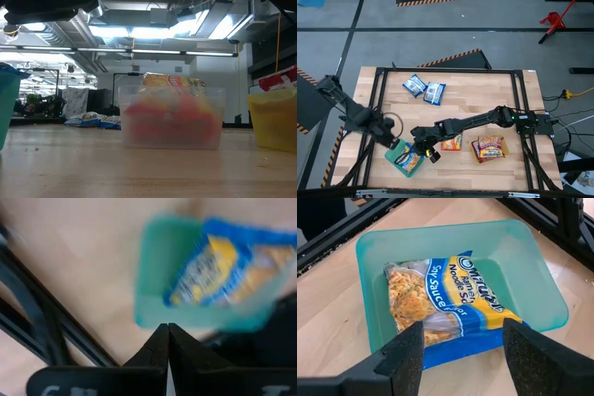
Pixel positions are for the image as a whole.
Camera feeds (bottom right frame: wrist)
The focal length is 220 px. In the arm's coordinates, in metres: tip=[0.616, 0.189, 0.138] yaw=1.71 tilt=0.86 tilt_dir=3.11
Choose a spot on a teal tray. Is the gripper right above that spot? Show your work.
Teal tray: pixel (377, 249)
Spot straight below the gripper: (425, 374)
Offset right in the picture ≈ -0.065 m
Offset up in the picture ≈ 0.135 m
Picture right, in the arm's axes = (cos(yaw), sin(yaw)) = (cos(1.71), sin(1.71)) = (-0.139, 0.990)
Picture up, in the arm's axes = (-sin(yaw), cos(yaw)) = (-0.990, -0.139)
Move = offset right × picture right + offset up × picture up = -0.065 × (-0.139, 0.990) + 0.135 × (-0.990, -0.139) = (-0.125, -0.083) m
Goal = tip + move = (0.616, 0.189) + (-0.125, -0.083) = (0.491, 0.106) m
Length of the move = √((-0.125)² + (-0.083)²) = 0.150 m
Lined up (within 0.02 m)? 0.150 ≥ 0.02, so no
